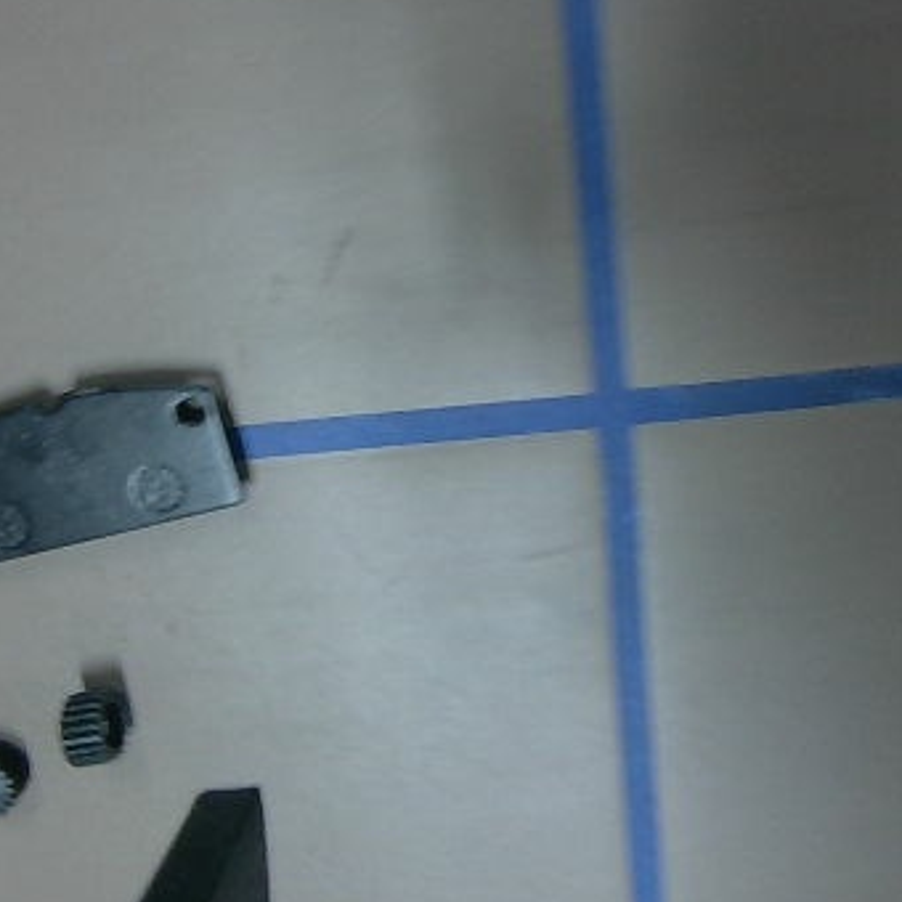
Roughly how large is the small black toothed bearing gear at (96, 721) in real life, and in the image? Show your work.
True size: about 2.0 cm
Edge pixels: (96, 691), (96, 762)
Size in the image = 762 - 691 = 71 px
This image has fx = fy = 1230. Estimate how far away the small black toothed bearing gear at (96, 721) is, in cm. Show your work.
Depth = focal length * true size / size in the image = 1230 * 2.0 / 71 = 34.6 cm
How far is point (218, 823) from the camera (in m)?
0.135
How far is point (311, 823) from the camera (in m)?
0.372
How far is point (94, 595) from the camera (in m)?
0.357
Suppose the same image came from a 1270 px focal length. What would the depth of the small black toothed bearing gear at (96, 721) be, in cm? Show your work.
Depth = focal length * true size / size in the image = 1270 * 2.0 / 71 = 35.8 cm
